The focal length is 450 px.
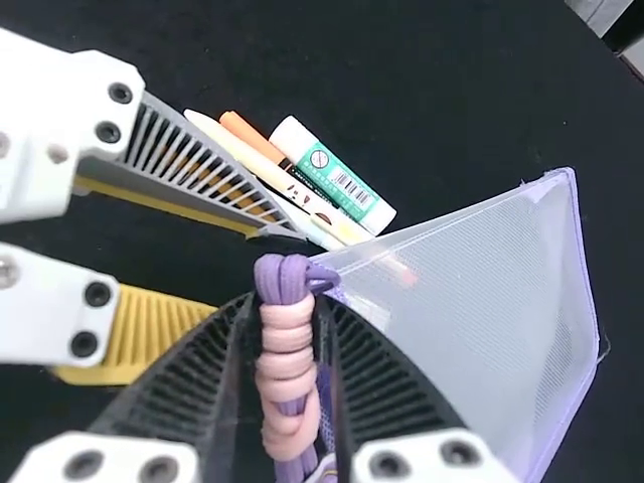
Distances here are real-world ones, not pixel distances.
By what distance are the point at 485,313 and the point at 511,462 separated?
80mm

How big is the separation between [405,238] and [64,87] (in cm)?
19.7

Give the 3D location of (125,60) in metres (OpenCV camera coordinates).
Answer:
(-0.109, -0.097, 0.243)

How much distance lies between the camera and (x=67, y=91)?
0.318 feet

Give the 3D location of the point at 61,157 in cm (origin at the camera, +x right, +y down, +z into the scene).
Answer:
(-5.6, -1.8, 9.5)

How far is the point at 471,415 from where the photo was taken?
247 millimetres

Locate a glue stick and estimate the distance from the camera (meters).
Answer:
[331,177], 0.251 meters

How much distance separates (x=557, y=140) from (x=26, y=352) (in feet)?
1.07

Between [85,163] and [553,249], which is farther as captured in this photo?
[553,249]

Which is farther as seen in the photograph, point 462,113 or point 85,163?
point 462,113

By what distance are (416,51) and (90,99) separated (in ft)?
0.80

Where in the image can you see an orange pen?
(248, 132)

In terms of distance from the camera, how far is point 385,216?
0.26 m

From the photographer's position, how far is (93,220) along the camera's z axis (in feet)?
0.71

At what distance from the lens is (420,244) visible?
0.27 m

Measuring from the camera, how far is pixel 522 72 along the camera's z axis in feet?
1.05

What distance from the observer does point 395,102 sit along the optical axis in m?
0.28

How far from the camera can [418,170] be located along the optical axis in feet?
0.90

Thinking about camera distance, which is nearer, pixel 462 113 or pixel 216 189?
pixel 216 189

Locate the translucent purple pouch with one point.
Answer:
[484,293]
